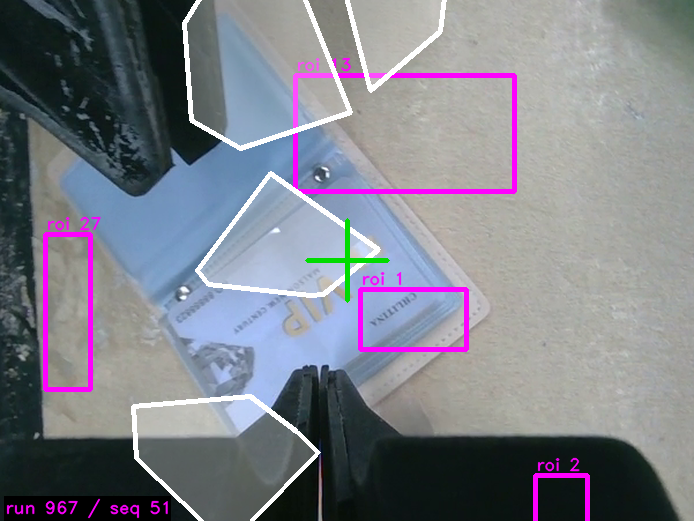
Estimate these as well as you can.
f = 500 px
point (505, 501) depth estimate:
3 centimeters
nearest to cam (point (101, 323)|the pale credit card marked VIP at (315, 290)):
the pale credit card marked VIP at (315, 290)
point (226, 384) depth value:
18 centimeters
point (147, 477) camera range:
3 centimeters
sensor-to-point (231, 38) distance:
19 centimeters
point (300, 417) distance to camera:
10 centimeters
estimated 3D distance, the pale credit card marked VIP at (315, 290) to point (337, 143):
6 centimeters
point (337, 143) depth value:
19 centimeters
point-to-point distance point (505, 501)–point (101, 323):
21 centimeters
